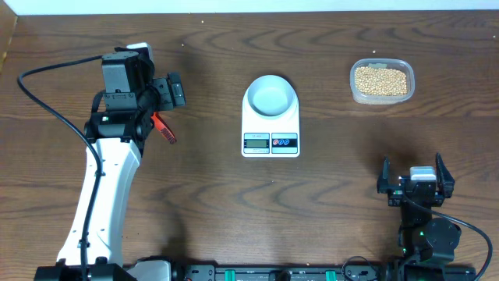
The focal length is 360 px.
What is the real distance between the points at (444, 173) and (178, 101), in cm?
54.1
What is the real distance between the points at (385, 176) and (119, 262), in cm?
52.5
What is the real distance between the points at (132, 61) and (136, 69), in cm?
1.4
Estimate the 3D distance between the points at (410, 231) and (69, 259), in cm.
57.2
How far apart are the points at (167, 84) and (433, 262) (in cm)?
57.3
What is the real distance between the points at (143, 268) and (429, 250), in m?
0.49
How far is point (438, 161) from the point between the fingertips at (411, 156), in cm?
5.4
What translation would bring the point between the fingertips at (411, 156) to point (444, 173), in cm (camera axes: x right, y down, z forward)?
3.5, 3.1, -6.2
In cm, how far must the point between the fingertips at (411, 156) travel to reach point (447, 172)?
7.9
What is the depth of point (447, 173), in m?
0.69
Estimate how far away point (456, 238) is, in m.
0.58
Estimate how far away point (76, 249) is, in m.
0.42
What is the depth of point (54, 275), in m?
0.40
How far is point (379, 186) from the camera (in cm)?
71.3
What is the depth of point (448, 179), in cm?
67.8
